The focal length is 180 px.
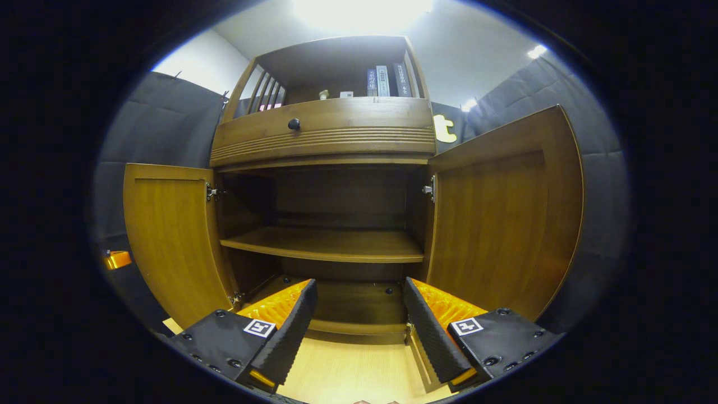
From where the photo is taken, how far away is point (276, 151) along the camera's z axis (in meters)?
0.342

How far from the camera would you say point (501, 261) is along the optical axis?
126 mm

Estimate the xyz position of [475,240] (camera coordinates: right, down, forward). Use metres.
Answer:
(0.138, 0.047, 0.180)

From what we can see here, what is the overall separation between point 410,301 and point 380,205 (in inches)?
23.48

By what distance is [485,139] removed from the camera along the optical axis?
148 millimetres

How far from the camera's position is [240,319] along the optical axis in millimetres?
61

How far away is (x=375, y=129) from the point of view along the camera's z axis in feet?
1.071

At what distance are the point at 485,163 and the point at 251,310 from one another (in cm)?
26.0

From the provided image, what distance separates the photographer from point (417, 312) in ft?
0.336

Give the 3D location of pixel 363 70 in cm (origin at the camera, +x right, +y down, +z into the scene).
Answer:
(1.3, -65.4, 55.7)

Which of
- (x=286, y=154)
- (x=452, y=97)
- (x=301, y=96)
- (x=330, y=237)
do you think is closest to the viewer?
(x=286, y=154)

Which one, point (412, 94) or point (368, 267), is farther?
point (368, 267)

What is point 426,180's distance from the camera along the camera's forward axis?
1.158ft

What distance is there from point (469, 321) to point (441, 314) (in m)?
0.023

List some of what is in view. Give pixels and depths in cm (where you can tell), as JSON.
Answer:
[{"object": "shoe cabinet", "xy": [325, 140], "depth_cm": 33.4}, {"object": "dark knob", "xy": [293, 124], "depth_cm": 32.0}, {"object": "pale wooden floor", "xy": [348, 376]}]

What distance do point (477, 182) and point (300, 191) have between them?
0.679 metres

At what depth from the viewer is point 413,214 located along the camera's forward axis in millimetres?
517

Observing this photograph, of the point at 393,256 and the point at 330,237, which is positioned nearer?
the point at 393,256
